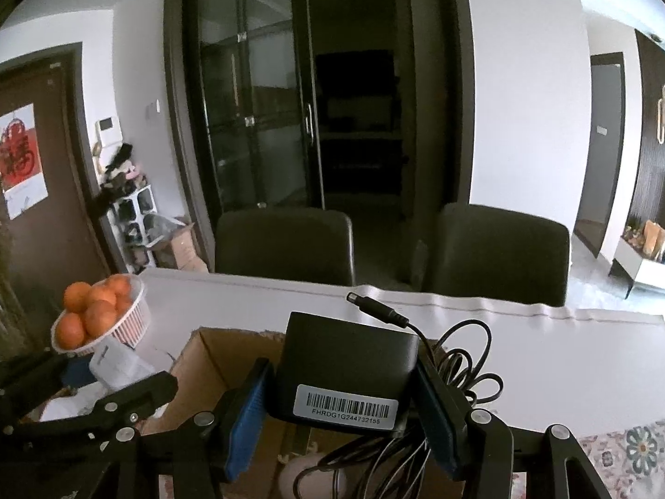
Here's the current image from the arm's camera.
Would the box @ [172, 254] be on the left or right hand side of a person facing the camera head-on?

right

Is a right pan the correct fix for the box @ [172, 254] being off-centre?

no

